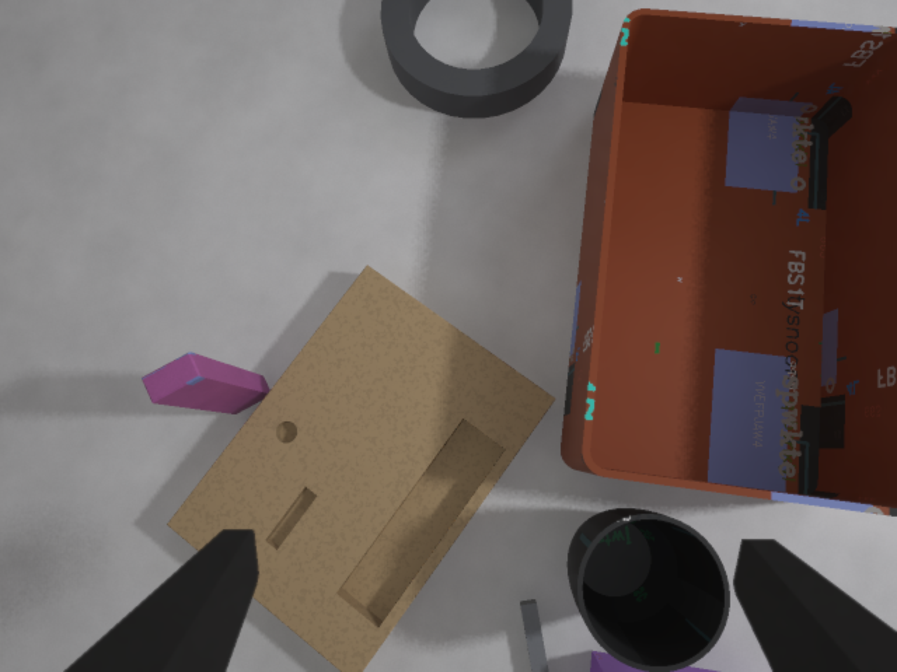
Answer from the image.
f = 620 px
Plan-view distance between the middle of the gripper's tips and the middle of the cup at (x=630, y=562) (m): 0.07
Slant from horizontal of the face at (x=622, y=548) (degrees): 0
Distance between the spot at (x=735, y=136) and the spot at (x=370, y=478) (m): 0.27
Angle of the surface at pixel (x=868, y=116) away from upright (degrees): 0
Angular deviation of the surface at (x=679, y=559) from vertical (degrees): 6
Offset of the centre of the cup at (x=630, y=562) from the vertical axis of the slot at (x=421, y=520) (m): 0.10
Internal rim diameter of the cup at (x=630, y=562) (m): 0.05
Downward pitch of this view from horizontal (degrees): 79
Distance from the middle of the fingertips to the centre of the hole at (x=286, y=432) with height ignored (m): 0.11
